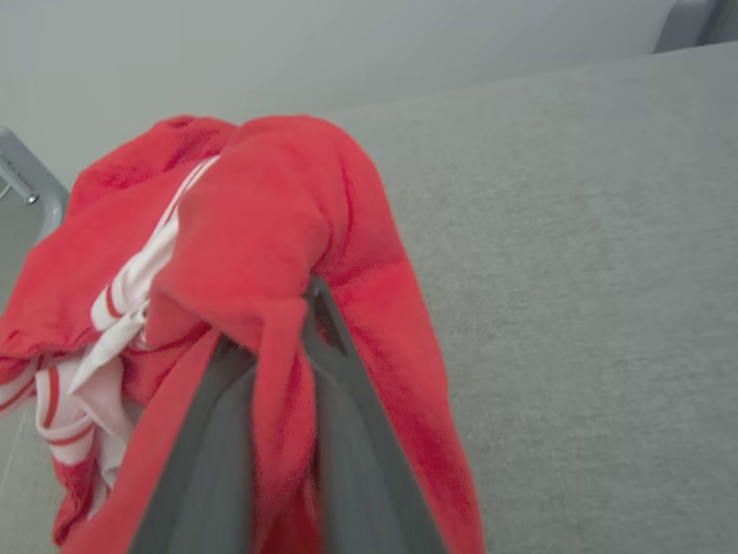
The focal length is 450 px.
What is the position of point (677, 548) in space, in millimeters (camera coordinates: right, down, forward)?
(106, 94, 170)

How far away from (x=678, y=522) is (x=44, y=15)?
0.706 metres

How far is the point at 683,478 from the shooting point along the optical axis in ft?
0.594

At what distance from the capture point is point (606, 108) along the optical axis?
298mm

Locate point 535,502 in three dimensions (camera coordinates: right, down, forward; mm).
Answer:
(62, 85, 181)

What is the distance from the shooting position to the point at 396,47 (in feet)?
1.805

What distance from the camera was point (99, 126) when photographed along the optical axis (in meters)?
0.603

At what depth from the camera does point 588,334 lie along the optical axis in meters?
0.213

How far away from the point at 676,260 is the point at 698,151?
81 mm

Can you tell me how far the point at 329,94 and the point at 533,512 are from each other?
0.546 meters

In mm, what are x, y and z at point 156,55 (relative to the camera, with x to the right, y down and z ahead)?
(-270, -285, 522)

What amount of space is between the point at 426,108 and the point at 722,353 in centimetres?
21.8

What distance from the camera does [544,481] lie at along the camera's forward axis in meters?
0.185

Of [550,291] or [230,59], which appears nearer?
[550,291]

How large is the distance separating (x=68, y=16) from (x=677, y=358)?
25.80 inches

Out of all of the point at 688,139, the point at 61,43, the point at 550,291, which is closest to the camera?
the point at 550,291

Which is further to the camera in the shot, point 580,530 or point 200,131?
point 200,131

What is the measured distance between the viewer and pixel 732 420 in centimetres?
19.0

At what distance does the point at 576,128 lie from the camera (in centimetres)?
29.0

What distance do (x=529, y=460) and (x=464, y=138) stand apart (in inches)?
7.66

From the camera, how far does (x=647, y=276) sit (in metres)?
0.226

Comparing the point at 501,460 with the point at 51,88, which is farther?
the point at 51,88

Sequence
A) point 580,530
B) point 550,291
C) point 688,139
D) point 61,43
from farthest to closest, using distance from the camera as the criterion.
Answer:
point 61,43 > point 688,139 > point 550,291 > point 580,530
